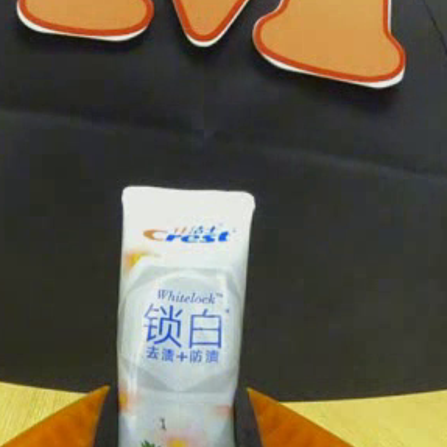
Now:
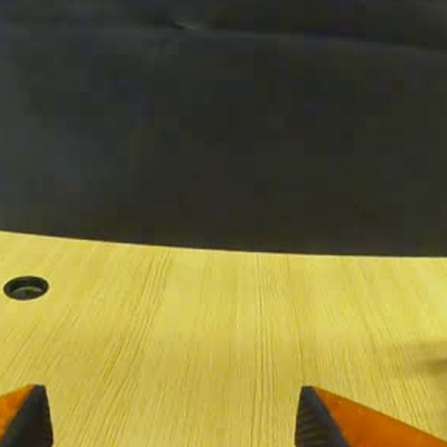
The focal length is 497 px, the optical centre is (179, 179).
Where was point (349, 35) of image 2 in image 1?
[9, 100]
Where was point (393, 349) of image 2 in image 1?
out of view
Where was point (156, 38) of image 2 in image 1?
out of view
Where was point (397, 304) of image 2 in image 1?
out of view
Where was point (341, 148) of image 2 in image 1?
out of view
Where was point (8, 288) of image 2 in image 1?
out of view
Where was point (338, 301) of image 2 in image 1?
out of view
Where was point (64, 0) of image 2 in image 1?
out of view
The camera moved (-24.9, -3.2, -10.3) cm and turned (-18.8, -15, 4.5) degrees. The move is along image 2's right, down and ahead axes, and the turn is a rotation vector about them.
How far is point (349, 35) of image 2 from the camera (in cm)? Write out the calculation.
In image 1: (9, 100)
Lens distortion: too large to triangulate
Estimated depth ≈ 52.2 cm
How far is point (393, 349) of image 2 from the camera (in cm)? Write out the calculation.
In image 1: out of view, so can't triangulate
Estimated depth ≈ 45.9 cm
